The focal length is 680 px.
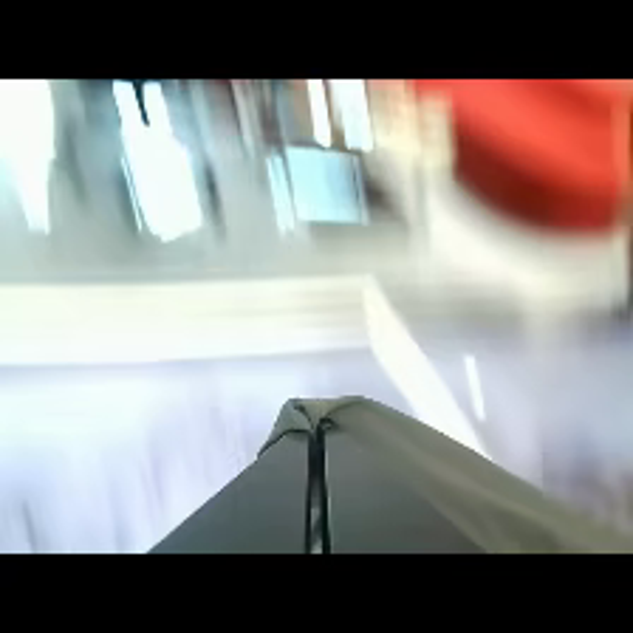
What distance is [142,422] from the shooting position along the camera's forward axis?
0.813m

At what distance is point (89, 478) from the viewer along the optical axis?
73.8cm

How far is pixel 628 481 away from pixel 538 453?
107 mm

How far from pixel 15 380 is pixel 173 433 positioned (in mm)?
214

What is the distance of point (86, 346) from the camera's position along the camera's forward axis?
90.1cm

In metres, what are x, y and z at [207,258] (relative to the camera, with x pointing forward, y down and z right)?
(1.048, -0.107, -0.135)

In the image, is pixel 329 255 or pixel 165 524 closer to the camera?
pixel 165 524

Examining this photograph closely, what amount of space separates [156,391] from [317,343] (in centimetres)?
24.0

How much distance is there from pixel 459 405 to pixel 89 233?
59.2 cm

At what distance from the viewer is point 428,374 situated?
937 millimetres

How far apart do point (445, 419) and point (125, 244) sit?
53.5cm

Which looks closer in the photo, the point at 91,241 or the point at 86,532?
the point at 86,532

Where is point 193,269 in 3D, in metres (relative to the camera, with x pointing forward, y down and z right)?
(1.038, -0.089, -0.155)

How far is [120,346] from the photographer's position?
0.909 metres

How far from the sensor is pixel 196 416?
831 mm

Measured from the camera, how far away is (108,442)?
782mm

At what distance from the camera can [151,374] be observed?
0.876 metres

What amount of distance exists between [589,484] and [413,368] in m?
0.264

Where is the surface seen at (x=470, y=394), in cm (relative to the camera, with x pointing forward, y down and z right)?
(91.2, 8.9, 23.5)

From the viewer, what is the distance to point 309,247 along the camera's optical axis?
3.534ft
